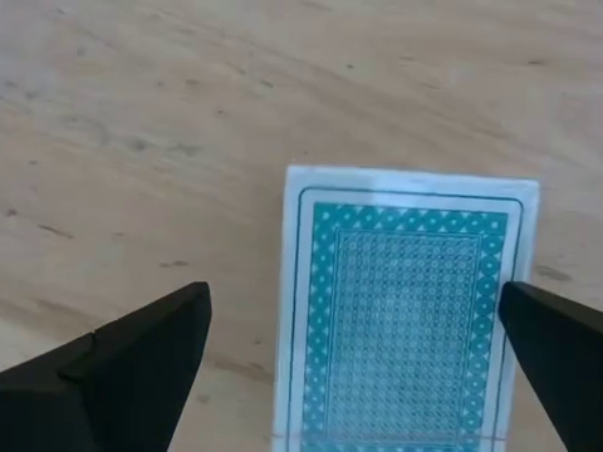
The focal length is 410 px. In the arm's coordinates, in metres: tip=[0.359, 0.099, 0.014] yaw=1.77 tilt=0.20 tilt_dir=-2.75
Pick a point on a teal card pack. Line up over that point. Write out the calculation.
Teal card pack: pixel (408, 242)
Going straight down, the gripper lands at: (355, 287)
Gap right in the image ~ 0.015 m
Gap up in the image ~ 0.013 m
Image right, in the arm's axes = (cos(yaw), sin(yaw)) = (cos(1.77), sin(1.77)) = (-0.198, 0.980)
Image up, in the arm's axes = (-sin(yaw), cos(yaw)) = (-0.980, -0.198)
Move = gap right * image right + gap up * image up = 0.015 * (-0.198, 0.980) + 0.013 * (-0.980, -0.198) = (-0.016, 0.012) m
New position = tip + move = (0.359, 0.099) + (-0.016, 0.012) = (0.343, 0.111) m
Length of the move = sqrt((-0.016)**2 + 0.012**2) = 0.02000 m
Lined up before the move (within 0.02 m)? 0.02000 >= 0.02, so no
